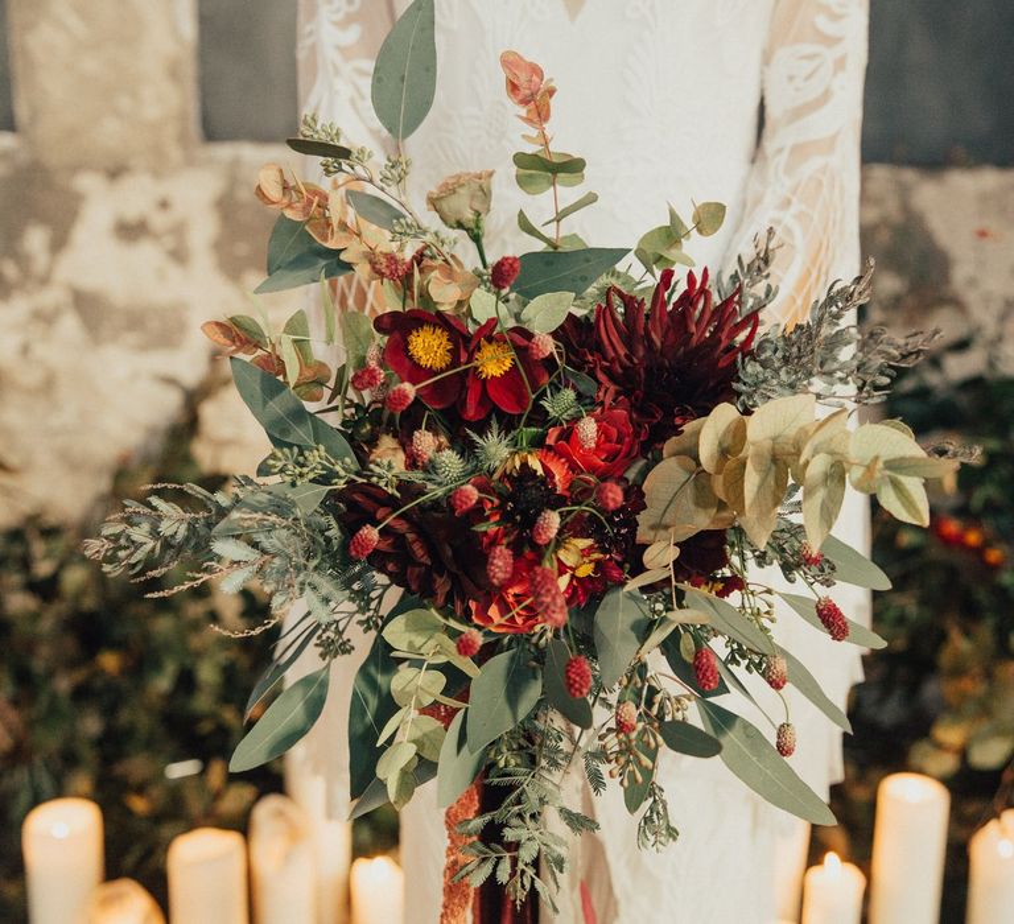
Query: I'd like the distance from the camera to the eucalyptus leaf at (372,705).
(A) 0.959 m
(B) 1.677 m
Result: (A) 0.959 m
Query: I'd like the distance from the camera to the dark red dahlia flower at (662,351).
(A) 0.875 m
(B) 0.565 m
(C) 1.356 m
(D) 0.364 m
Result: (A) 0.875 m
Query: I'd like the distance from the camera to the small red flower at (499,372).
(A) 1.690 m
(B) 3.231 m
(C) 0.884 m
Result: (C) 0.884 m
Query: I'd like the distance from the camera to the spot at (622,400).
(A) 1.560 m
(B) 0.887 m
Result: (B) 0.887 m
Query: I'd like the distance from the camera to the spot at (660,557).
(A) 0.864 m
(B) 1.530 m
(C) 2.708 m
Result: (A) 0.864 m
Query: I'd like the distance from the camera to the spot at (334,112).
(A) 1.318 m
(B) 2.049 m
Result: (A) 1.318 m
